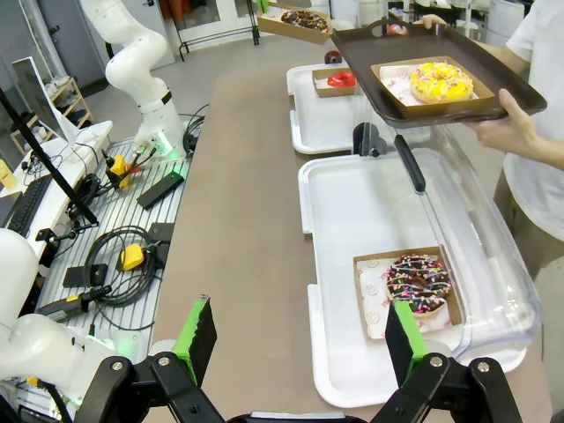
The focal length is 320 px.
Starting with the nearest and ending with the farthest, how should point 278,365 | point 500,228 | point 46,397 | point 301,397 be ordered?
point 500,228
point 301,397
point 278,365
point 46,397

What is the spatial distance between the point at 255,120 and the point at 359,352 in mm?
636

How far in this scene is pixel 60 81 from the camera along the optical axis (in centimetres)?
235.5

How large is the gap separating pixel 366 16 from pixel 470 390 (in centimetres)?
458.0

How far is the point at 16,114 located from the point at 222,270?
0.545m

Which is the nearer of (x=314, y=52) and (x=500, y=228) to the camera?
(x=500, y=228)

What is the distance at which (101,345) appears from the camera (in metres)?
0.538

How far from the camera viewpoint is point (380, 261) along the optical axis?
1.543ft

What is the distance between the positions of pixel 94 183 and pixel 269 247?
727 millimetres

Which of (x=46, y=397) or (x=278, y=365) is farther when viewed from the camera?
(x=46, y=397)

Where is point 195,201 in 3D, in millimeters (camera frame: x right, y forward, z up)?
(-183, 651, 35)

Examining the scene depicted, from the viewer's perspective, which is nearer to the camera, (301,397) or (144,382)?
(144,382)

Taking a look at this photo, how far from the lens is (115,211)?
894mm

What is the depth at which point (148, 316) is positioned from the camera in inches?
25.58

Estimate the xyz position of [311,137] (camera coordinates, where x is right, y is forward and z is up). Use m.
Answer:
(0.066, 0.718, 0.187)

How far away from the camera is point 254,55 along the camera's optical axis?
11.118ft

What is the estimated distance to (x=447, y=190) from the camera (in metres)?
0.329

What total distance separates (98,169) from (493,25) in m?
3.533

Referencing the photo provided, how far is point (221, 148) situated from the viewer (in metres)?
0.759

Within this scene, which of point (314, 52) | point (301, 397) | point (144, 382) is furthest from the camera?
point (314, 52)

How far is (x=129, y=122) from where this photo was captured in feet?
9.092

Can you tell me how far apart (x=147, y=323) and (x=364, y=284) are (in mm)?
476

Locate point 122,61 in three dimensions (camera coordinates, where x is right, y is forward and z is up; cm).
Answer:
(-45.0, 74.6, 44.2)
